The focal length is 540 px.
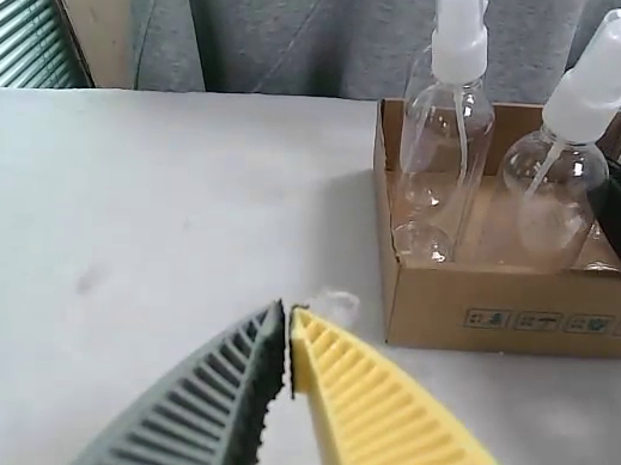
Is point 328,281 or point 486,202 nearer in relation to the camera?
point 328,281

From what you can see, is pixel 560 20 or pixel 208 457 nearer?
pixel 208 457

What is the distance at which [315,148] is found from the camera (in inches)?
16.44

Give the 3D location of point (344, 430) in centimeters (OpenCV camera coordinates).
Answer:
(0.6, 3.4, 9.3)

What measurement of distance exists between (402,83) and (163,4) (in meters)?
0.203

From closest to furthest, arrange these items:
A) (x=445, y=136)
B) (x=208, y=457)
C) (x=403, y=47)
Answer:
(x=208, y=457), (x=445, y=136), (x=403, y=47)

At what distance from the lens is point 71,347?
258 millimetres

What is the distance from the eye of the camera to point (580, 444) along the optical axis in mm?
220

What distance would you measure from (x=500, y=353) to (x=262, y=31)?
1.037 feet

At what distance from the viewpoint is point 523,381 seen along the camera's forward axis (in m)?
0.243

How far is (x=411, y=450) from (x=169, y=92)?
0.456m

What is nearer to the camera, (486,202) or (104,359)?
(104,359)

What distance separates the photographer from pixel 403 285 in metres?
0.223

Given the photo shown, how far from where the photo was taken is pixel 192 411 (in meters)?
0.094

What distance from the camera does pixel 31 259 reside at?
307mm

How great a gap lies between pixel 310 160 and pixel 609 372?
239 mm

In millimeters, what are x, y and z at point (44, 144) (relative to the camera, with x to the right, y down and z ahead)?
(-200, -67, 413)

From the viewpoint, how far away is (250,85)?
47.5cm

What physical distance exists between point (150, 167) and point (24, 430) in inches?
8.26

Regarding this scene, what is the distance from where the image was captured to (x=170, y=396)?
0.317 ft

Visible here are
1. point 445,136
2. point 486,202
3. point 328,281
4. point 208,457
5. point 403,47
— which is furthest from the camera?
point 403,47

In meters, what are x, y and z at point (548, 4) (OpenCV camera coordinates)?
(0.174, -0.167, 0.390)

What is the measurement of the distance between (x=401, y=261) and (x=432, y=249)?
68mm
